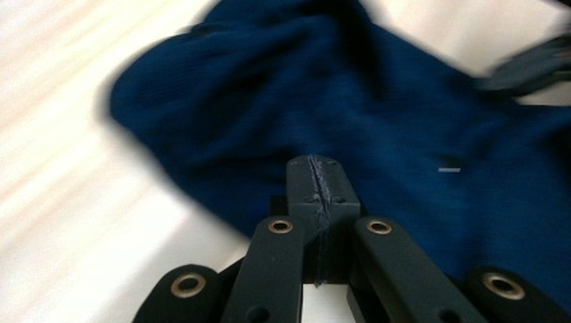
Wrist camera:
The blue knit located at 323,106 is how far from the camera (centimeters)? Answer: 18.7 centimeters.
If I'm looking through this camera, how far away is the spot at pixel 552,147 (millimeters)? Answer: 187 millimeters.
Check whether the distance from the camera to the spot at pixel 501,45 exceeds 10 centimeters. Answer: Yes.
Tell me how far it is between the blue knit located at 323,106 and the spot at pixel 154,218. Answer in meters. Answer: 0.120 meters.
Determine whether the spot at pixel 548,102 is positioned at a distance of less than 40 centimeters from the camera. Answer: Yes.
